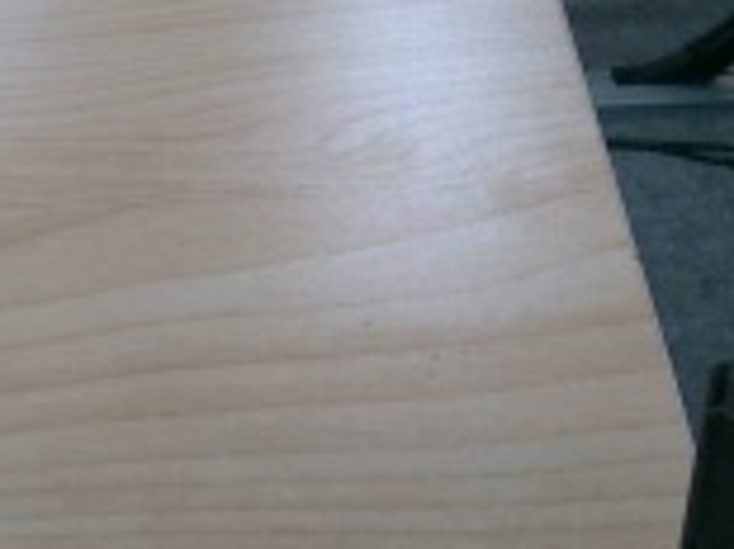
lens-to-surface at (134,78) distance (centimetres) = 23.0
lens-to-surface at (7,101) distance (centimetres) = 22.5
lens-to-surface at (168,461) distance (centimetres) = 15.0
lens-to-surface at (68,546) distance (centimetres) = 13.8
